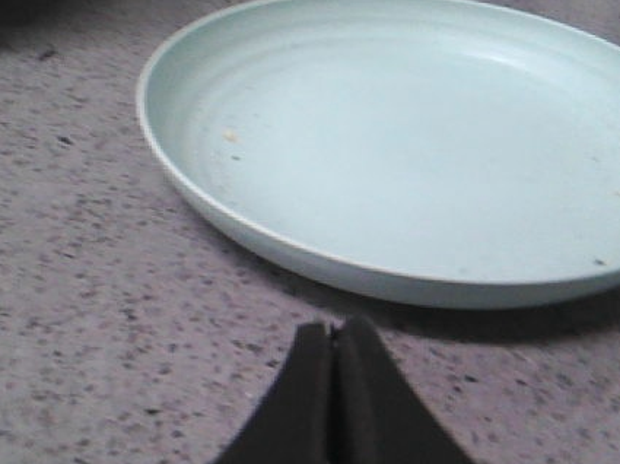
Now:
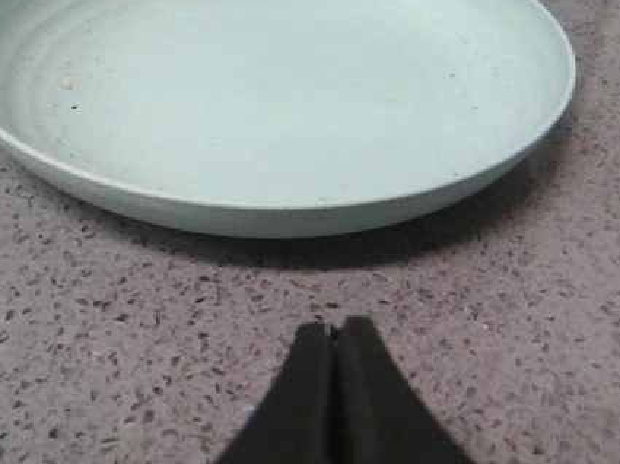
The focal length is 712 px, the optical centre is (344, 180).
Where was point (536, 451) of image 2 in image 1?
out of view
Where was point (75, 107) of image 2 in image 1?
[236, 157]
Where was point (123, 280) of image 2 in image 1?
[274, 327]
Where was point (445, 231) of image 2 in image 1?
[585, 318]
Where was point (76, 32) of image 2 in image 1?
[239, 88]
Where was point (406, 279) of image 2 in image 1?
[545, 362]
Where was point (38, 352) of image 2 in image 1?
[197, 387]
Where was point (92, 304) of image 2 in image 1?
[246, 347]
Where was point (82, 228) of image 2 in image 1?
[239, 273]
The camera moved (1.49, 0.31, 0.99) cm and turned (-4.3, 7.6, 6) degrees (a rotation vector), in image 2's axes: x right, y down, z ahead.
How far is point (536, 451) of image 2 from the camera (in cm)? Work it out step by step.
In image 1: out of view, so can't triangulate
Depth by eye ≈ 15.3 cm
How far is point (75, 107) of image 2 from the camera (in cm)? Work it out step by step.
In image 1: (236, 157)
Lens distortion: small
Corrected for the turn = (236, 157) rotated by (4.3, -7.6, -6) degrees = (131, 119)
Disparity in x = 131 − 75 = 56 px
Pixels from centre = 131 − 344 = -213 px
Depth = (focal length × move right − pixels from centre × move ahead) ÷ disparity = (712 × 1.49 − (-213) × 0.99) ÷ 56 = (1060.88 − (-210.87)) ÷ 56 = 1271.75 ÷ 56 = 22.7 cm
